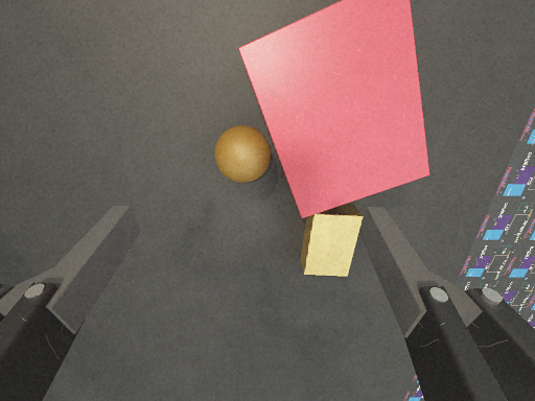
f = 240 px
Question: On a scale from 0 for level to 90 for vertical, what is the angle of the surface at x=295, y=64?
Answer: ~0°

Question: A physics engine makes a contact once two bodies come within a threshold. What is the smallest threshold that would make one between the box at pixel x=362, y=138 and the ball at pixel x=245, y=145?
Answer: ~0.7 cm

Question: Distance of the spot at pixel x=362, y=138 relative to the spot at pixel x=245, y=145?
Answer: ~11.9 cm

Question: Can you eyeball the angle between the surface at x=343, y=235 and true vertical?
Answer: ~90°

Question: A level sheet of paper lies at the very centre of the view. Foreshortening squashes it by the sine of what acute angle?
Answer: ~66°

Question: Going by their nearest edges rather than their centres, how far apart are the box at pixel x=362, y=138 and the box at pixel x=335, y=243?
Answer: ~2.0 cm

